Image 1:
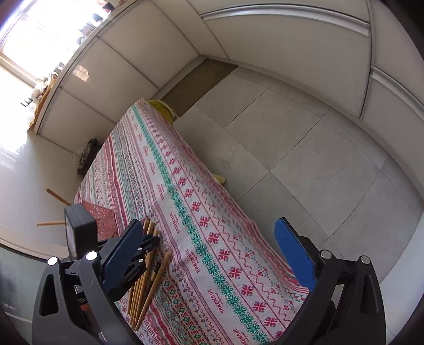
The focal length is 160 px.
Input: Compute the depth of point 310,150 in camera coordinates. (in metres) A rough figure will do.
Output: That's 0.48 meters.
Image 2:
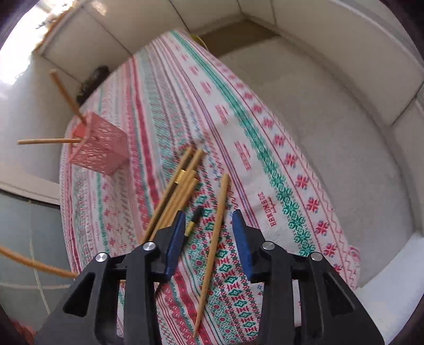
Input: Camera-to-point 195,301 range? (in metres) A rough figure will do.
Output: About 0.17 meters.
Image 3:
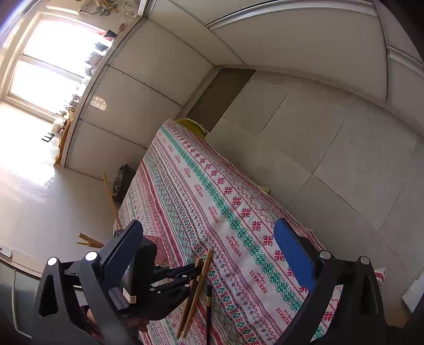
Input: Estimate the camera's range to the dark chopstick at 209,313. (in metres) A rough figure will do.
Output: About 0.21 meters from the camera.
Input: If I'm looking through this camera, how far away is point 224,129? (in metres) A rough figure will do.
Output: About 0.84 meters from the camera.
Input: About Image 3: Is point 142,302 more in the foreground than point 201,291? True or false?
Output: true
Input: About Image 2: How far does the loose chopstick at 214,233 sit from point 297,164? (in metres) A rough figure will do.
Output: The distance is about 0.13 meters.
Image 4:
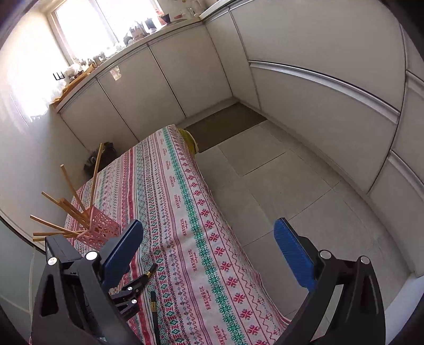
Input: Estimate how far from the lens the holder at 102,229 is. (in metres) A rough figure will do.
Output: Estimated at 0.30 meters.
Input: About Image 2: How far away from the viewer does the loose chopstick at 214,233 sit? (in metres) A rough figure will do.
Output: That's 0.18 meters.
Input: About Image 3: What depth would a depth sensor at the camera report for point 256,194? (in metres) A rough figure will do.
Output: 0.28 meters, roughly.
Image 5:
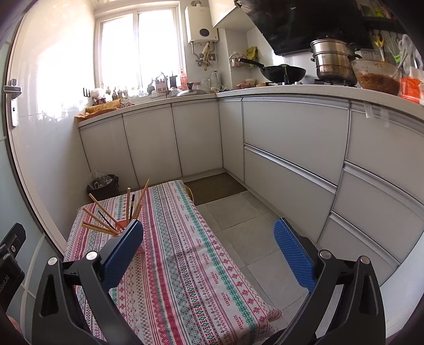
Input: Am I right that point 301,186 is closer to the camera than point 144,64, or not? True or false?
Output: true
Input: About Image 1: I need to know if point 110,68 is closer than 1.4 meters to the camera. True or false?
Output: true
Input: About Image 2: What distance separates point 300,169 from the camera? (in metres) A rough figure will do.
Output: That's 0.17 meters.
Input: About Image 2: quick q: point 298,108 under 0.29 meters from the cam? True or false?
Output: false
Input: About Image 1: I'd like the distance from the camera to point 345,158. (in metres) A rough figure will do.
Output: It's 0.40 meters away.
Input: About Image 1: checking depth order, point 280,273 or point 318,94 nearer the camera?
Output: That's point 280,273.
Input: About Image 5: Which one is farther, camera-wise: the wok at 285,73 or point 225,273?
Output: Farther: the wok at 285,73
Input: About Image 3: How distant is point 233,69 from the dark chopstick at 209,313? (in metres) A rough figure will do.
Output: The distance is about 1.23 meters.
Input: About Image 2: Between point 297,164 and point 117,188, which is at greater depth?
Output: Looks like point 117,188.
